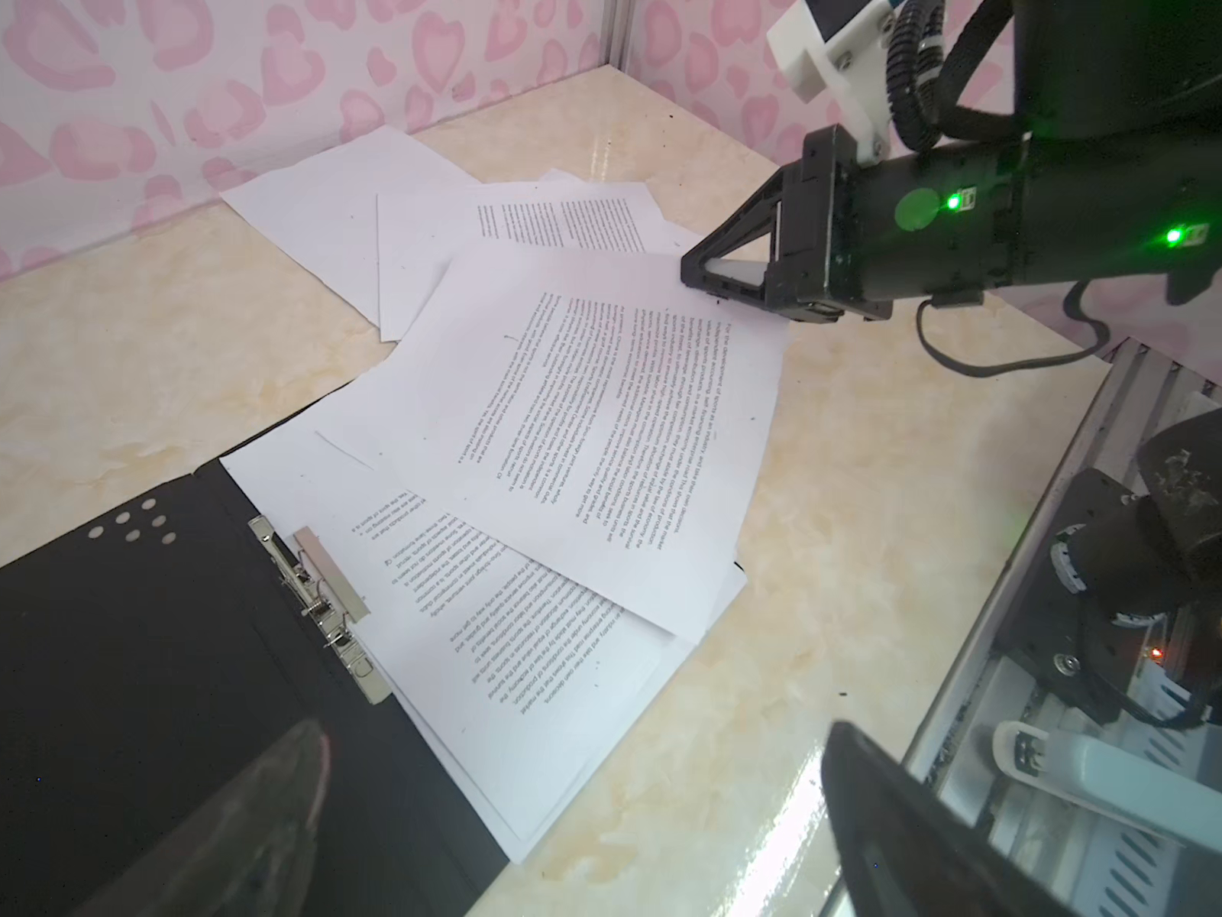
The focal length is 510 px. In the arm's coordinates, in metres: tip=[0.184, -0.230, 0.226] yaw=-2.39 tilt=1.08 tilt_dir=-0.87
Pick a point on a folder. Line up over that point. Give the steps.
Folder: at (93, 673)
Going straight down, the gripper lands at: (527, 812)
Error right in the image ≈ -0.237 m
Error up in the image ≈ 0.061 m
Image right, in the arm's axes = (cos(yaw), sin(yaw)) = (cos(-2.39), sin(-2.39)) = (-0.731, -0.683)
Image up, in the arm's axes = (-sin(yaw), cos(yaw)) = (0.683, -0.731)
Move = error right × image right + error up × image up = -0.237 × (-0.731, -0.683) + 0.061 × (0.683, -0.731) = (0.215, 0.117) m
Target = tip + move = (0.184, -0.230) + (0.215, 0.117) = (0.399, -0.113) m
Length of the move = √(0.215² + 0.117²) = 0.245 m
Lined up to begin with (within 0.02 m)? 0.245 ≥ 0.02, so no
